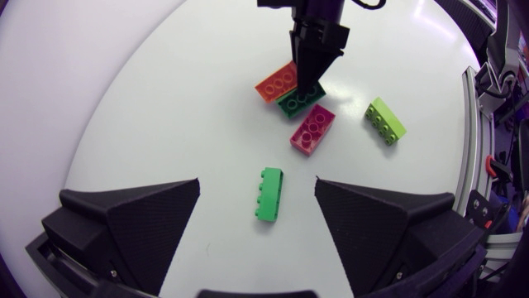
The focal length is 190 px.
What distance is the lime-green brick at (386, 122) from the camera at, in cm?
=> ~20.1 cm
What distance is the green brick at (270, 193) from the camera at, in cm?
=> ~21.0 cm
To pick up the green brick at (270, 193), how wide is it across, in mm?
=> ~24 mm
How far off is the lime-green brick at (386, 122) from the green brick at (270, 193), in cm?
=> ~17.4 cm
